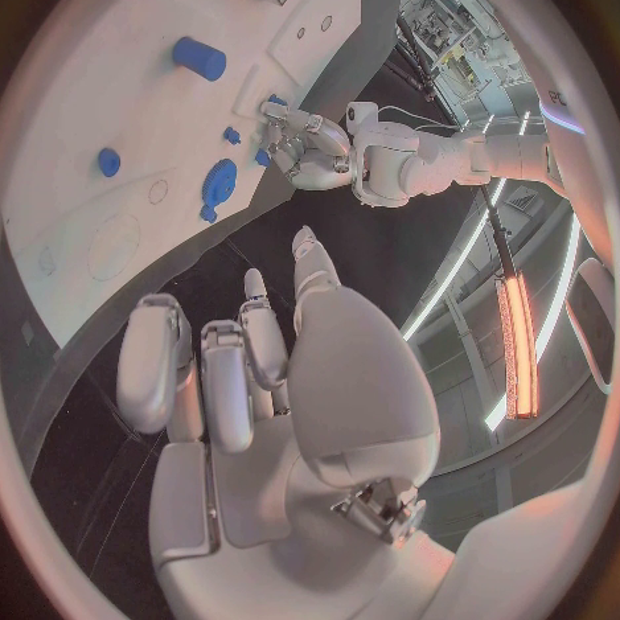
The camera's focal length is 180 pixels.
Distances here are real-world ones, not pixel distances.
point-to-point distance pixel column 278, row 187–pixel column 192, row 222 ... 33.3 cm
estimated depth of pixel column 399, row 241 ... 106.7 cm
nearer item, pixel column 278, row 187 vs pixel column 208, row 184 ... pixel column 208, row 184
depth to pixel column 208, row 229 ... 27.6 cm
